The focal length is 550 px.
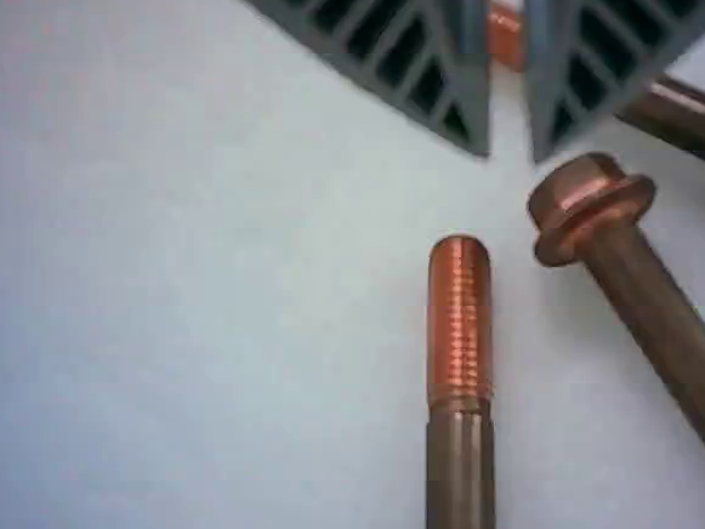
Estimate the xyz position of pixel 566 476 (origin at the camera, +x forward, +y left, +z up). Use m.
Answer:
(0.243, -0.094, -0.093)

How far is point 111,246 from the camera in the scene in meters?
0.194

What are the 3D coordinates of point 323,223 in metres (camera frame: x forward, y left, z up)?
(0.198, 0.011, 0.015)

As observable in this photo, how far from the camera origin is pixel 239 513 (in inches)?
9.36

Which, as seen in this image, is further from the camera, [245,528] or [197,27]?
[245,528]

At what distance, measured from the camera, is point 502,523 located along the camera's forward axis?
9.81 inches

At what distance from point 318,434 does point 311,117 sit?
127 mm

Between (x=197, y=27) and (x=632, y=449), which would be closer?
(x=197, y=27)

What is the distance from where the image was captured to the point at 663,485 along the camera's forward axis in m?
0.249

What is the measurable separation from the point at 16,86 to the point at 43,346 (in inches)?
3.66

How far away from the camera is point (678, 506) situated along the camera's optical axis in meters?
0.254

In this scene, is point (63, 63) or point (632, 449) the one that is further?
point (632, 449)

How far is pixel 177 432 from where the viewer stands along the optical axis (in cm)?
22.1

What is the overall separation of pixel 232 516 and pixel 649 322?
18.3 cm

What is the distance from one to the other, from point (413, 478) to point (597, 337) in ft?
0.318

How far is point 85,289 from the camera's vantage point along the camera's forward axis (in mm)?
198

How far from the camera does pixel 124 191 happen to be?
18.8cm

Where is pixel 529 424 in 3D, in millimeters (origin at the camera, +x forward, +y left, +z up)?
(233, -74, -67)

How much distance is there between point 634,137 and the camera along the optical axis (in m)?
0.200

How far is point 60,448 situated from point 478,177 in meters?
0.196
